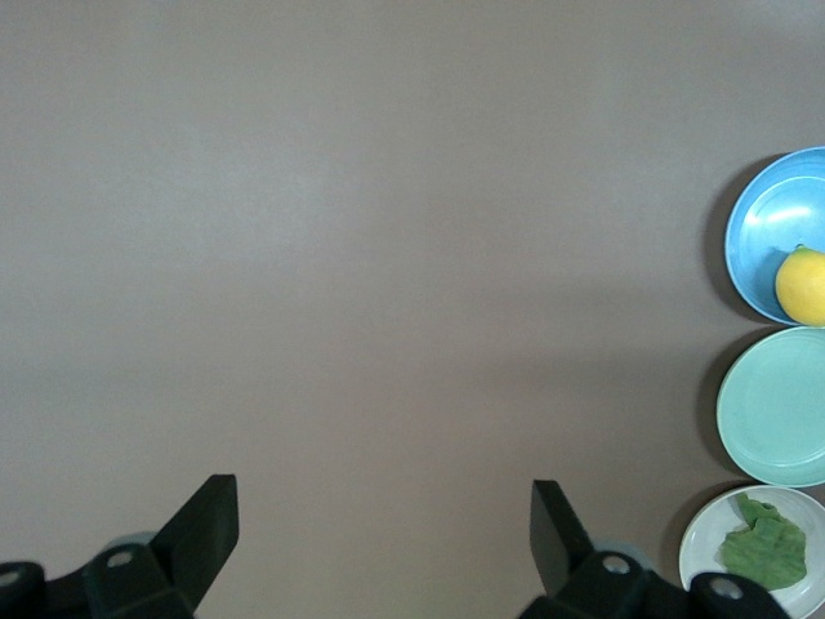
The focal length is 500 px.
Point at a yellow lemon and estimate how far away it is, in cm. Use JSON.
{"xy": [801, 285], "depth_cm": 53.4}
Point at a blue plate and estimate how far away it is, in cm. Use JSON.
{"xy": [749, 219], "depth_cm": 56.7}
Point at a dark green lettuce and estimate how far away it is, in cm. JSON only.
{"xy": [765, 540], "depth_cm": 61.9}
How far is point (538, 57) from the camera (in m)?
0.551
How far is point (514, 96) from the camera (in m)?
0.558
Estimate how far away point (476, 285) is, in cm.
59.0
